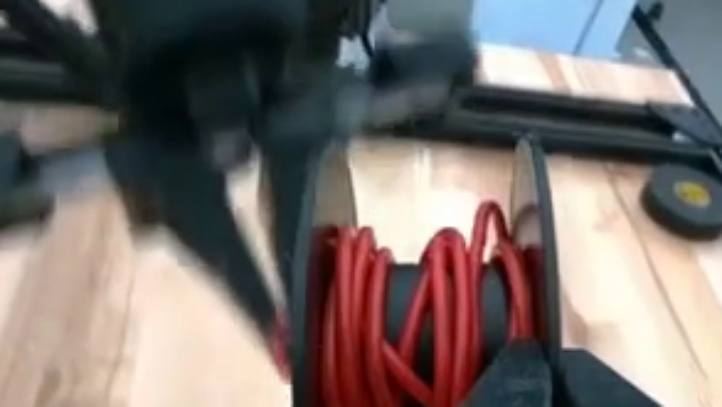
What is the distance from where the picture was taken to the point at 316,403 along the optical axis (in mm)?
116

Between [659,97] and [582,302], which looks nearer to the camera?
[582,302]

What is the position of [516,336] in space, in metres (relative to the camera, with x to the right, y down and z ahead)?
(0.023, 0.020, 0.114)

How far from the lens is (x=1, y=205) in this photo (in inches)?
10.10

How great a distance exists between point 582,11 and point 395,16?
0.75m

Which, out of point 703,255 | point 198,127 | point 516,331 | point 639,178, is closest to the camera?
point 516,331

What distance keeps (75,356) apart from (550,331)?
0.39 meters

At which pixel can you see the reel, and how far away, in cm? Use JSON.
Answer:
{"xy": [412, 349], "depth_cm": 11.8}

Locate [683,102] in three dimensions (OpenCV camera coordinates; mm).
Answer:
(319, -100, 755)

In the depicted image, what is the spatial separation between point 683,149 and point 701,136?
0.091ft

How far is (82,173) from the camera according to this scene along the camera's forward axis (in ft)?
0.88

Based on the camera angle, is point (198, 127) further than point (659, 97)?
No

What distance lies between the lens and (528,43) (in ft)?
5.95

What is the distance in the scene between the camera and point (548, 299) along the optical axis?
107 mm

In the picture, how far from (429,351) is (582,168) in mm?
573

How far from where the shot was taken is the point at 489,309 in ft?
0.40

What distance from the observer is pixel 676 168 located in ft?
2.14

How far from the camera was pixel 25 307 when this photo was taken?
1.537 feet
